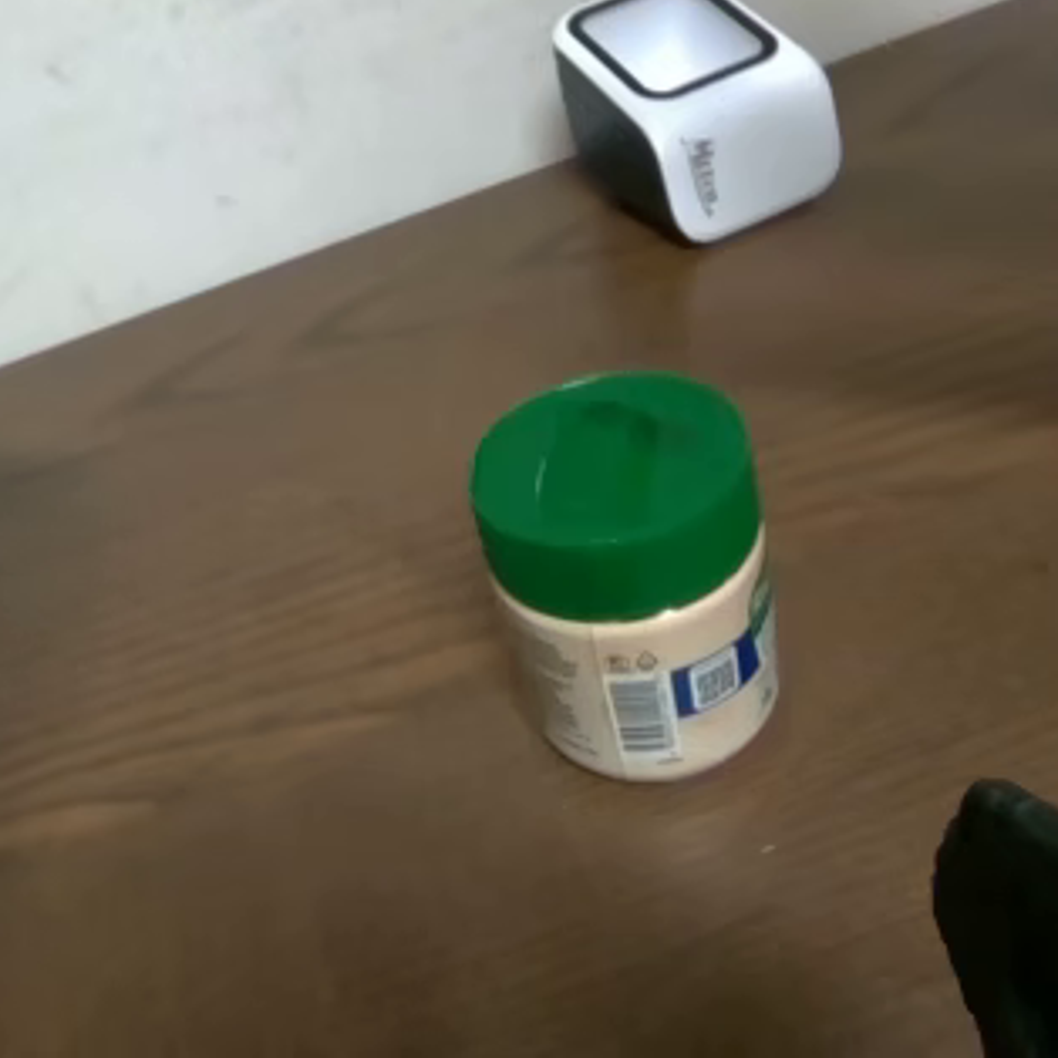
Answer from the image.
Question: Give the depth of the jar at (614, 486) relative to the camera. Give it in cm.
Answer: Around 24.7 centimeters.

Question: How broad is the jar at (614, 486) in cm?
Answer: Around 6.2 centimeters.

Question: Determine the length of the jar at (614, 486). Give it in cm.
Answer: Around 10.1 centimeters.

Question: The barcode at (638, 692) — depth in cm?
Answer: Around 25.6 centimeters.

